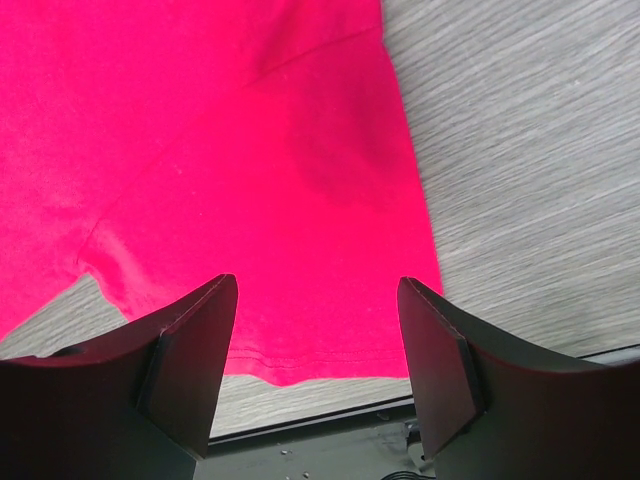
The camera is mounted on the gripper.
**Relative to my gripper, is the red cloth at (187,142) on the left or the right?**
left

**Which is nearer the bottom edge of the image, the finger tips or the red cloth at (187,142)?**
the finger tips

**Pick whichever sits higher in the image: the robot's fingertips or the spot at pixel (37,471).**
the robot's fingertips

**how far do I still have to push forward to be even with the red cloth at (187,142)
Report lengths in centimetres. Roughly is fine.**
7 centimetres

